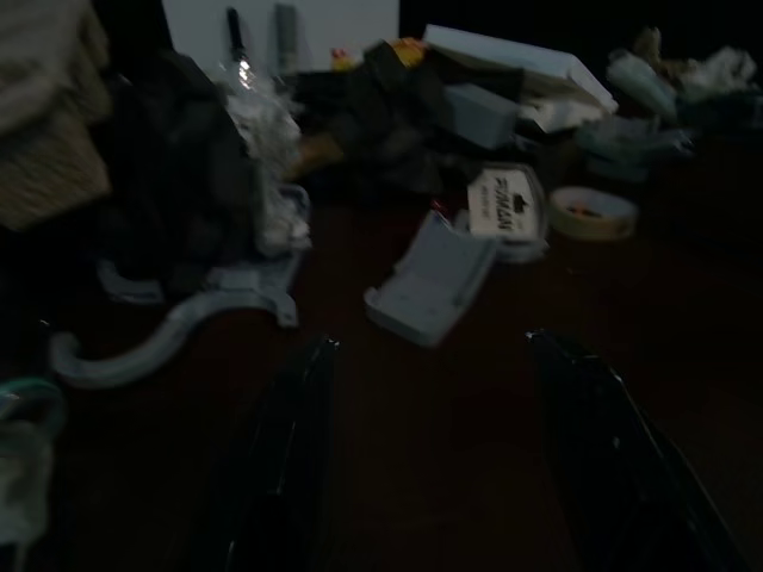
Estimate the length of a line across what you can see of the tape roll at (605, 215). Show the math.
Physical size ≈ 5.9 cm
Edge pixels: (550, 210), (636, 218)
Size in the image = √((636 - 550)² + (218 - 210)²) = 86 px
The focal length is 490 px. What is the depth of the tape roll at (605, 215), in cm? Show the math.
Depth = focal length × physical size / size in the image = 490 × 5.9 / 86 = 33.6 cm
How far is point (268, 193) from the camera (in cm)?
29.0
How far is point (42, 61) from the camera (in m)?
0.205
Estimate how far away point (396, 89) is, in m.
0.347
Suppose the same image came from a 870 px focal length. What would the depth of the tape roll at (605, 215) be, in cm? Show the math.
Depth = focal length × physical size / size in the image = 870 × 5.9 / 86 = 59.7 cm
